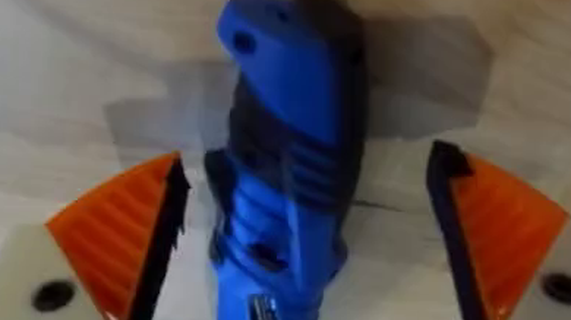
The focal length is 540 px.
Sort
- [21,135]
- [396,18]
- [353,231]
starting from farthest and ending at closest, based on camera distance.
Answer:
[353,231] > [21,135] > [396,18]

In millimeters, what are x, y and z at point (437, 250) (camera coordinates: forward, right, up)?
(263, 75, -45)

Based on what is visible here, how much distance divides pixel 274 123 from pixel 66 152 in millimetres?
99

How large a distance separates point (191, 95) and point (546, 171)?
6.20 inches

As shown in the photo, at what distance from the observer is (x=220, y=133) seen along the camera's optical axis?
0.220 metres

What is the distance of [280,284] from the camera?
0.211 m

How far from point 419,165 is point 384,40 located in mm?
62

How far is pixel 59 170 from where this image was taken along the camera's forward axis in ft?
0.752

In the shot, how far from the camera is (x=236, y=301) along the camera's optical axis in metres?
0.230

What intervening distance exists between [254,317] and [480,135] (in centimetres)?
12.4

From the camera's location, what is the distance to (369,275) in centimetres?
27.3

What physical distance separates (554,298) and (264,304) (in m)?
0.131

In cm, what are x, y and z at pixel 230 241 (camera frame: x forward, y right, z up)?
(20.6, -2.1, -3.2)

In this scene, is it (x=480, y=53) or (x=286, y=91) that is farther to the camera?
(x=480, y=53)

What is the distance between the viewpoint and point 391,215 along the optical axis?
0.249 meters

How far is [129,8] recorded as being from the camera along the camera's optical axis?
189mm

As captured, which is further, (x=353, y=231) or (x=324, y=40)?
(x=353, y=231)

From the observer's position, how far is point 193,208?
9.52 inches

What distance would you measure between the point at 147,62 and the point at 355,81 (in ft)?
0.254

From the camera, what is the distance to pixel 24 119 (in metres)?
0.214

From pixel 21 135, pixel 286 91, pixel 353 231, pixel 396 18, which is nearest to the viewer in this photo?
pixel 286 91

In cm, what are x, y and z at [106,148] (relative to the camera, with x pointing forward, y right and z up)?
(22.3, -7.4, 0.5)
